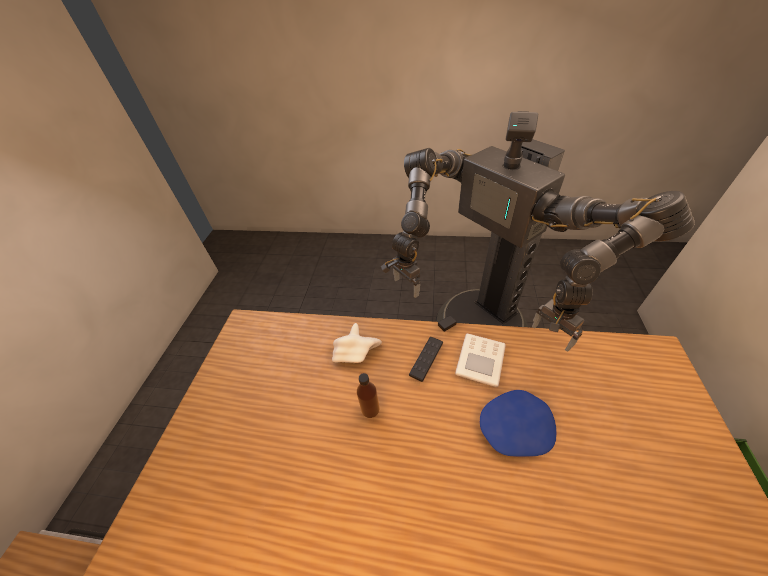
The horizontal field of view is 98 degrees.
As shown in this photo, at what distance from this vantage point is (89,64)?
176.0 cm

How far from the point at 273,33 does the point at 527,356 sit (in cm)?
236.5

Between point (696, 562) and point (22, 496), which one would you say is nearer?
point (696, 562)

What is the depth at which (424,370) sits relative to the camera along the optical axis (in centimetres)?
127.6

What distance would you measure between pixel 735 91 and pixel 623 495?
2483 mm

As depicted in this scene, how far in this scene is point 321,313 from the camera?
8.217 feet

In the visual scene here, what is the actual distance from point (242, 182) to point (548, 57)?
7.963 ft

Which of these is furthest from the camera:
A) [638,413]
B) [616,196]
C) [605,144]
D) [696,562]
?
[616,196]

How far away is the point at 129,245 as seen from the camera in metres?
2.04

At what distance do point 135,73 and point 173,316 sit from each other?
1.73 metres

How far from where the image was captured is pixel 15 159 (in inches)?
57.89

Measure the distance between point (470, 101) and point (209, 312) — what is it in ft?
7.91

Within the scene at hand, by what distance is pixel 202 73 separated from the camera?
2314mm

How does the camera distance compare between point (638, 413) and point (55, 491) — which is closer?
point (638, 413)

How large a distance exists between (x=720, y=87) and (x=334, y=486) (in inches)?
117.03

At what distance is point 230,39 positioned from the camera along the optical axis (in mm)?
2146

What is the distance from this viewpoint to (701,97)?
204.9cm

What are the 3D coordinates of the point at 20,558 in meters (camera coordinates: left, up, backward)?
(1.263, -0.940, -1.169)

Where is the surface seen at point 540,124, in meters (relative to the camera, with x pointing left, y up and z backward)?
(-1.058, 1.105, -2.274)

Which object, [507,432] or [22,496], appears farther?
[22,496]

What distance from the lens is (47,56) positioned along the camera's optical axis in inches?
61.85

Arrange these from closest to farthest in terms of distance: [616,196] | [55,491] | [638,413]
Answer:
[638,413], [55,491], [616,196]

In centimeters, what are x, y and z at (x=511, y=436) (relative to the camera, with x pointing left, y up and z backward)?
(-40.8, -47.6, -107.7)
